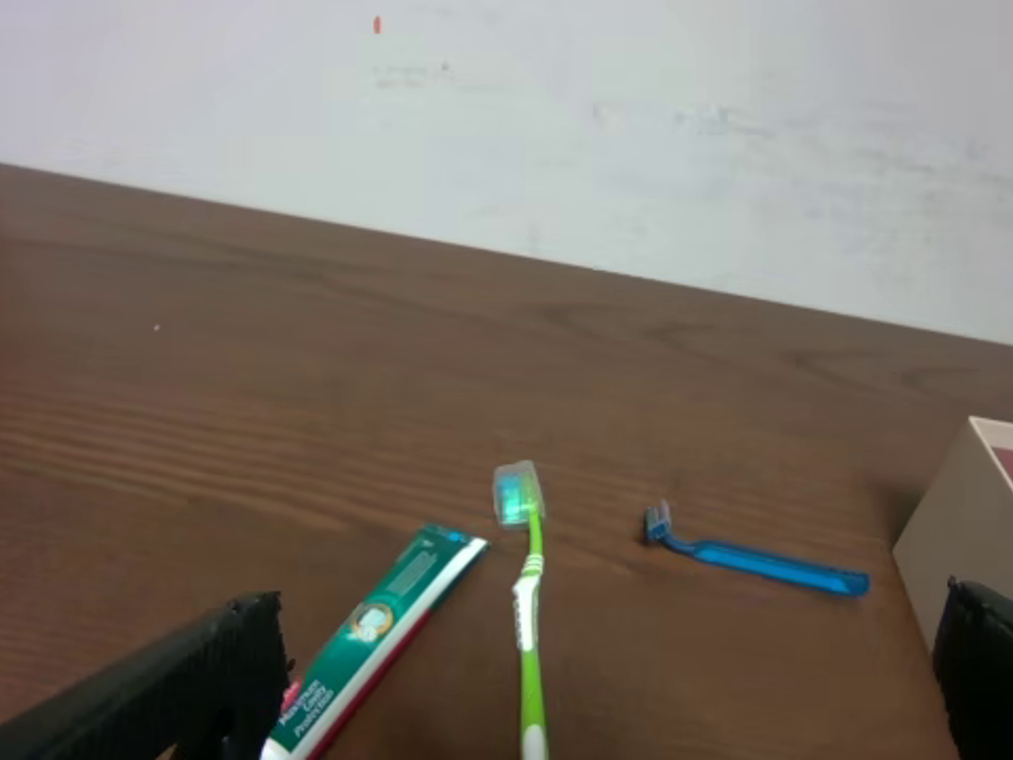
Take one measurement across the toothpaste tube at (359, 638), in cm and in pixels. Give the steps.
True size ~ 2.2 cm
Opposite edges: (343, 625), (389, 662)
Size in pixels = sqrt((389 - 343)**2 + (662 - 625)**2) = 59 px
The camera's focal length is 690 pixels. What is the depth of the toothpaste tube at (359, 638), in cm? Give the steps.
Distance from the camera = focal length * true size / size in pixels = 690 * 2.2 / 59 = 25.7 cm
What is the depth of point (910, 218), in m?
0.58
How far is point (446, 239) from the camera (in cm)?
60.7
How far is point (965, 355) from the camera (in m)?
0.60
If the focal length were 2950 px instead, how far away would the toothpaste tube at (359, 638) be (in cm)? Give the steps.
Distance from the camera = focal length * true size / size in pixels = 2950 * 2.2 / 59 = 110.0 cm
